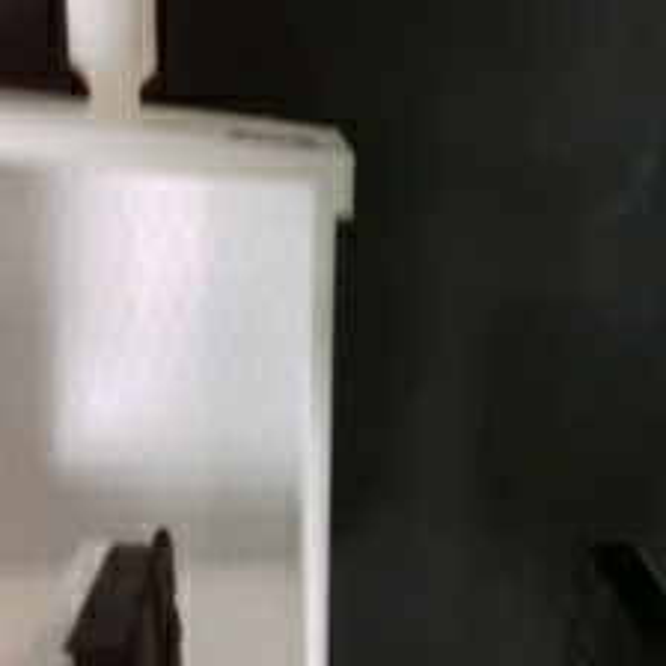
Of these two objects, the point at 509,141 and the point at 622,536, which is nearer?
the point at 509,141

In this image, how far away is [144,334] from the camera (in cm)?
14.1

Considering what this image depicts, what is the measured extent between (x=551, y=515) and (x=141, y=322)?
141 mm

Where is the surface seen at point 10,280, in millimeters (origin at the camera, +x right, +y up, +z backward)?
(-94, 8, -135)

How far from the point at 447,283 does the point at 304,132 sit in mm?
52

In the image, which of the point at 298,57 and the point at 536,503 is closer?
the point at 298,57

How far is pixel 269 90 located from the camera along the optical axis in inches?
5.32

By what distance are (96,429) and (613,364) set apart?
16.8 centimetres

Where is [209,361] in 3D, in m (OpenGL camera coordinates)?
(-0.039, -0.006, -0.145)

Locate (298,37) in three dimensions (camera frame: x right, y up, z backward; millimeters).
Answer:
(-11, 47, -134)

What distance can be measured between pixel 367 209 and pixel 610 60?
7.9 cm

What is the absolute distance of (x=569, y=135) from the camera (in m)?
0.147

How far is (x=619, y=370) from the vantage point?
0.160 metres

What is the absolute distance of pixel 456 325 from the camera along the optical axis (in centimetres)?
15.1

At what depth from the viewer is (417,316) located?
5.89 inches

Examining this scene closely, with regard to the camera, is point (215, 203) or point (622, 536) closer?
point (215, 203)

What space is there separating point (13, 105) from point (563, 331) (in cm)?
16.9

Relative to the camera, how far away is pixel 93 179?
0.134 m

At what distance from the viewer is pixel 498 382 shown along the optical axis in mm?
156

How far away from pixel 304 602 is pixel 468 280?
82mm

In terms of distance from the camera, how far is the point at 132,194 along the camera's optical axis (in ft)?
0.443
